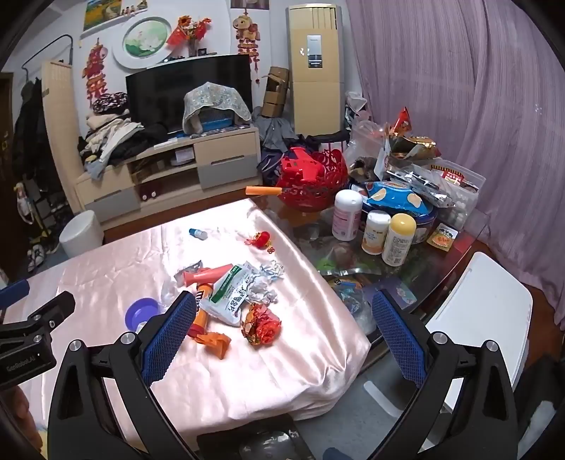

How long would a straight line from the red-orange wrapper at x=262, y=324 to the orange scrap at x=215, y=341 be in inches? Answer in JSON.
{"value_in": 2.8}

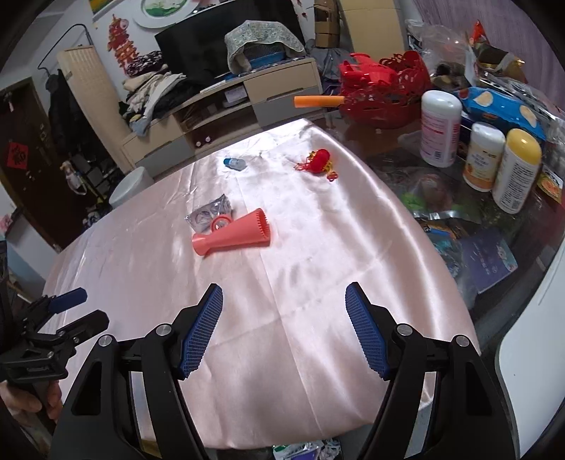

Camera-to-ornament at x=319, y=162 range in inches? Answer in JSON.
{"value_in": 11.2}

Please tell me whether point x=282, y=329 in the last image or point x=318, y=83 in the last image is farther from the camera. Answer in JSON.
{"value": "point x=318, y=83 in the last image"}

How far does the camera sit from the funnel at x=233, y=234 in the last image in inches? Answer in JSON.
{"value_in": 9.2}

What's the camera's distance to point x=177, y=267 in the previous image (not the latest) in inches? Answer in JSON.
{"value_in": 16.5}

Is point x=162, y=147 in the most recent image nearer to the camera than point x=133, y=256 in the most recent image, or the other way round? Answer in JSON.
{"value": "point x=133, y=256 in the most recent image"}

